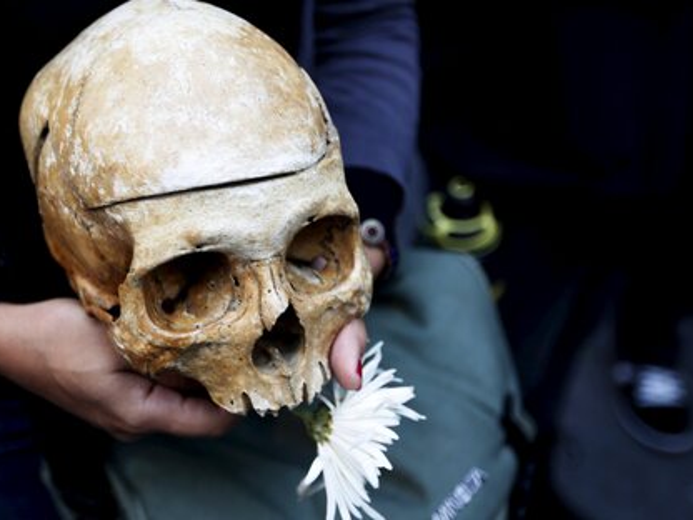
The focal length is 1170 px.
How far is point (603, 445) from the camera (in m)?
1.468
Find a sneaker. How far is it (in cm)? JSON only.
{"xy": [655, 407], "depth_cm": 148.0}
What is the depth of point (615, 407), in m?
1.528
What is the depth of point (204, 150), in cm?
63.4
